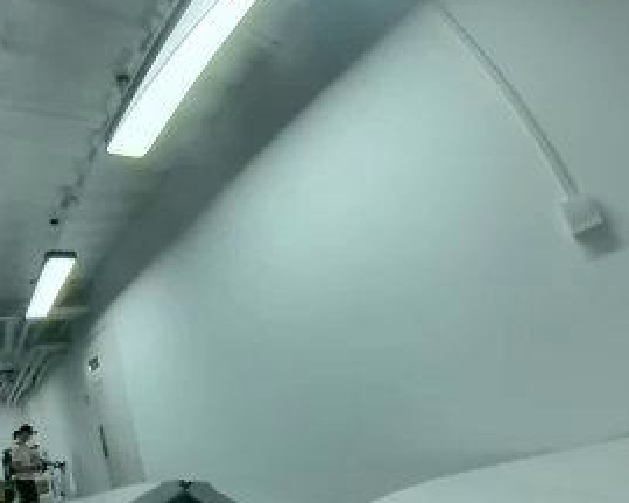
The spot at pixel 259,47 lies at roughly 1.56 m from the camera.
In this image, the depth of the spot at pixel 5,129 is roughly 1.19 m.
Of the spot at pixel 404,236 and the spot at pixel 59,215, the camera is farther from the spot at pixel 59,215.
